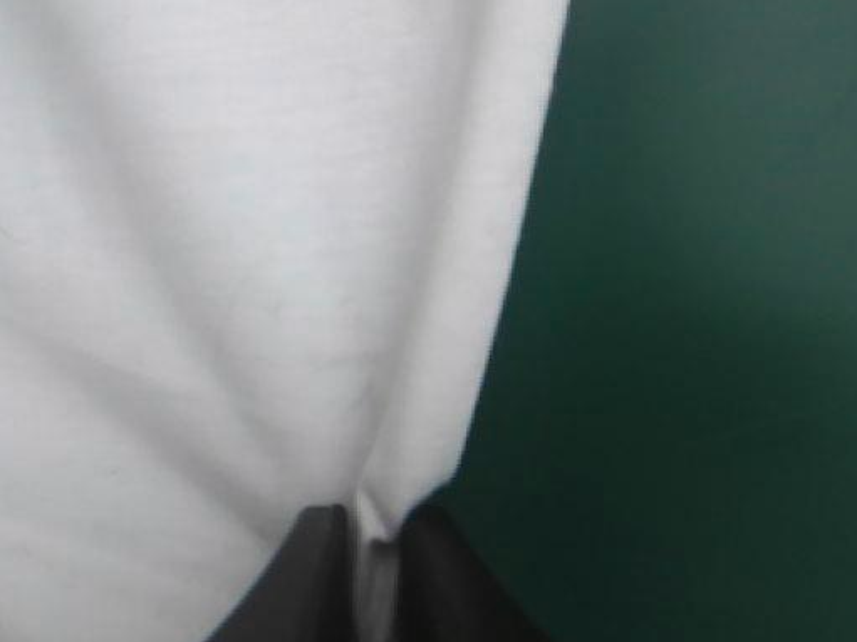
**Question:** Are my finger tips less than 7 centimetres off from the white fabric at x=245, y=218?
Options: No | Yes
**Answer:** Yes

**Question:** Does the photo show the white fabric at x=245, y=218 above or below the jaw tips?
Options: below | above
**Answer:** above

